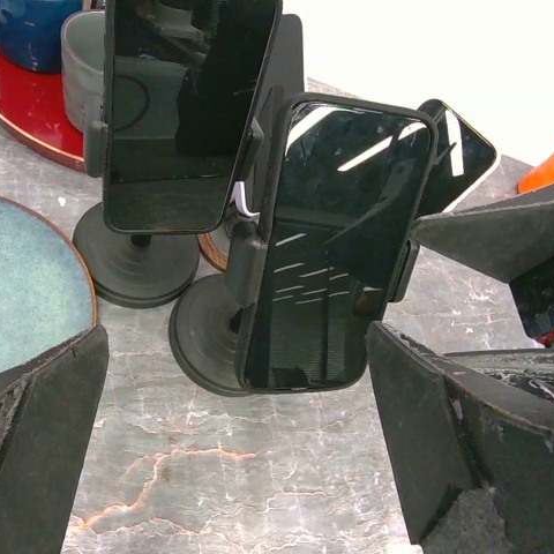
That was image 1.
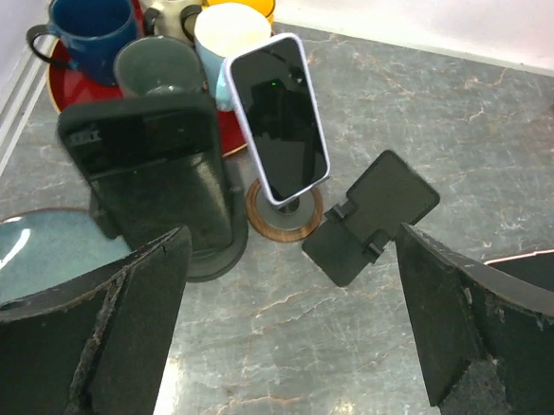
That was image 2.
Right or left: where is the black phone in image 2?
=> Left.
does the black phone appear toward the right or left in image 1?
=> Left.
